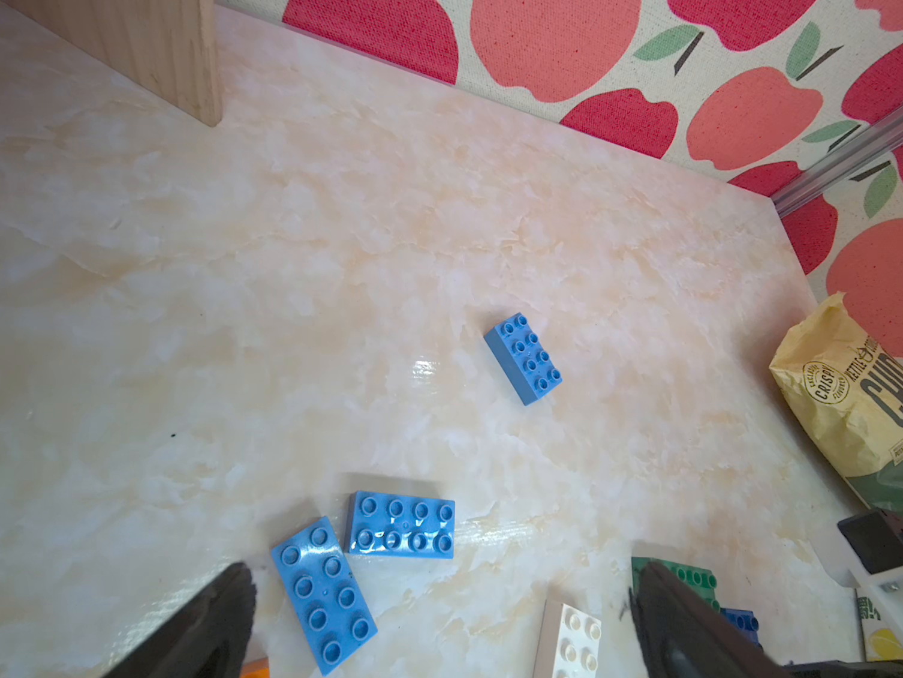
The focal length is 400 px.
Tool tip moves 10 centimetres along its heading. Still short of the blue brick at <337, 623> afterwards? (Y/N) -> N
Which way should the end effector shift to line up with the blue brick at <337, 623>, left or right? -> left
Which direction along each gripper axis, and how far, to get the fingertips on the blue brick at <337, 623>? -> 5.8 centimetres to the left, 12.5 centimetres down, 6.5 centimetres forward
